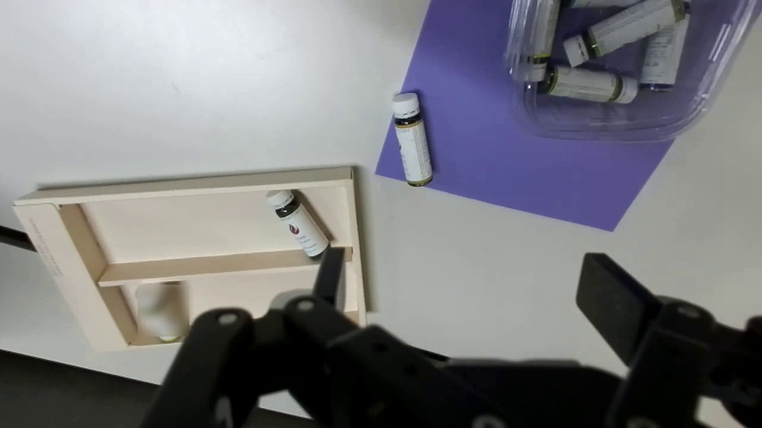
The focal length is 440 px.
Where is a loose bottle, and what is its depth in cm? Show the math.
Position in the image: (412, 145)
Opposite edges: (402, 92), (421, 186)
Size in the image = √((421 − 402)² + (186 − 92)²) = 96 px
True size ≈ 8.1 cm
Depth = focal length × true size / size in the image = 440 × 8.1 / 96 = 37.1 cm
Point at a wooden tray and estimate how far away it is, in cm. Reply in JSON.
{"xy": [185, 229], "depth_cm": 41.6}
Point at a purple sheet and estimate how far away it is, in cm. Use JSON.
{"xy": [535, 177], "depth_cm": 41.6}
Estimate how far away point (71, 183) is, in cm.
38.6
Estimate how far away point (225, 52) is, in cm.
33.9
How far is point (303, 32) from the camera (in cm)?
33.6
